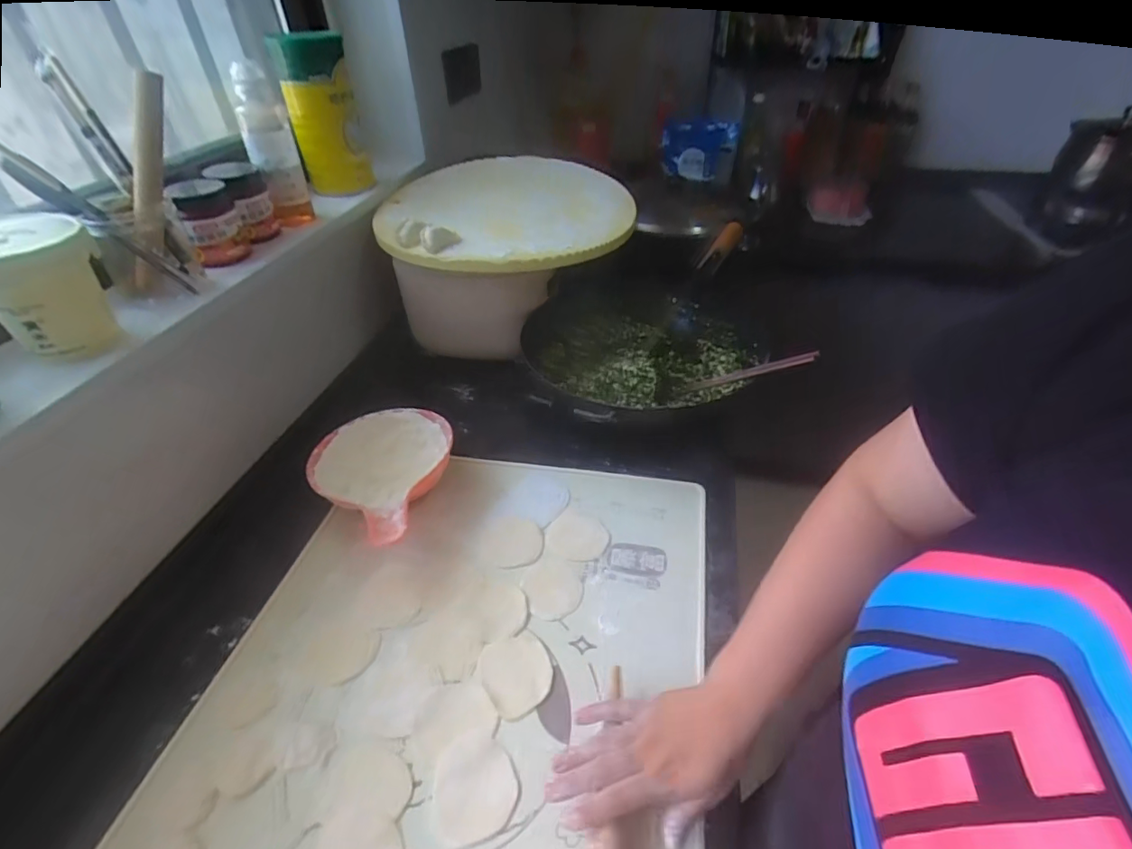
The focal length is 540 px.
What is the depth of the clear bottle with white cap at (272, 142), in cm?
73.6
